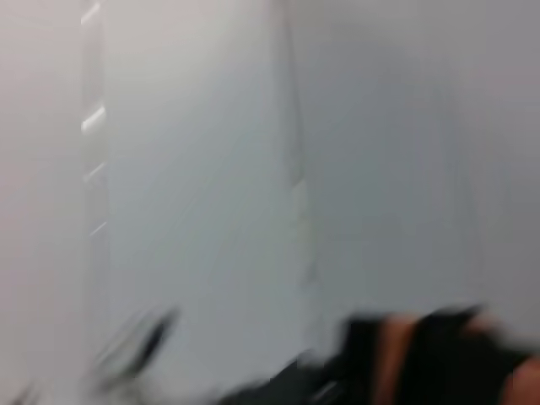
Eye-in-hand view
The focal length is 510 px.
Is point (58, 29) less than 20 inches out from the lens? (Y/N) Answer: N
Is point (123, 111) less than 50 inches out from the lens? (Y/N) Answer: Y
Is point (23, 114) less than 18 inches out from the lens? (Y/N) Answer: N
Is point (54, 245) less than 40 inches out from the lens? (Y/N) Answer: Y
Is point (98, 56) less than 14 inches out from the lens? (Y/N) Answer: N
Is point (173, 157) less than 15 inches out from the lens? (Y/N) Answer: N
